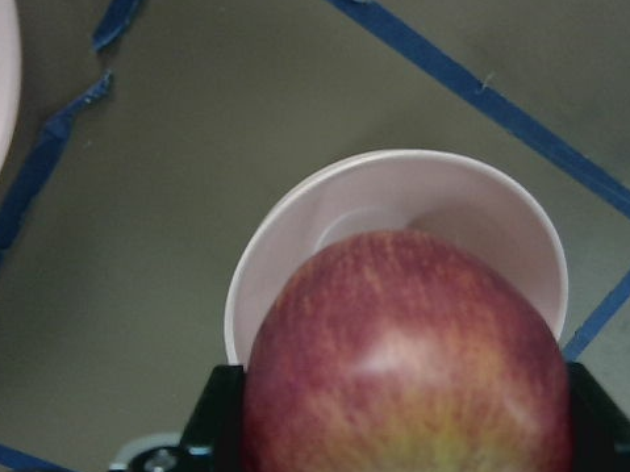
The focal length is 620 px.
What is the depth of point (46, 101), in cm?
21.7
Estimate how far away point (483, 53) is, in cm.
23.7
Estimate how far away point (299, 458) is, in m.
0.112
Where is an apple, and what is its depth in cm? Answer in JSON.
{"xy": [409, 431], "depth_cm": 10.8}
